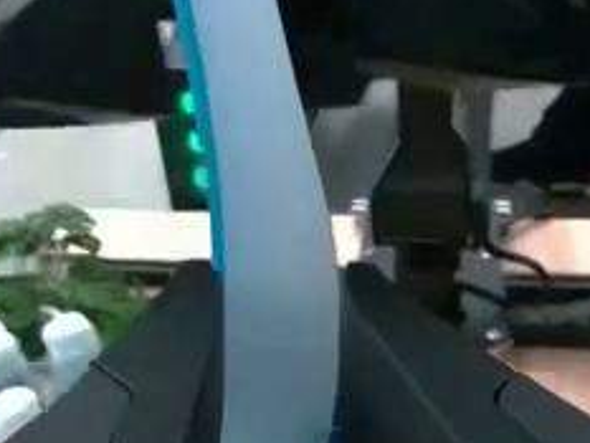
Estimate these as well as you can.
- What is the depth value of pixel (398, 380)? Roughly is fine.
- About 8 cm from the camera.
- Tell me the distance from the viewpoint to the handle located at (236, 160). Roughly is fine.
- 10 cm.
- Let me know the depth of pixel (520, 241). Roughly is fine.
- It's roughly 79 cm from the lens.
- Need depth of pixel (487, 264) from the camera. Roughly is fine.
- Depth: 72 cm.
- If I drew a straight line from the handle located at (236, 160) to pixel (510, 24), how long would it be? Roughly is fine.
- Roughly 7 cm.
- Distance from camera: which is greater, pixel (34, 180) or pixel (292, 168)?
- Pixel (34, 180) is the more distant one.
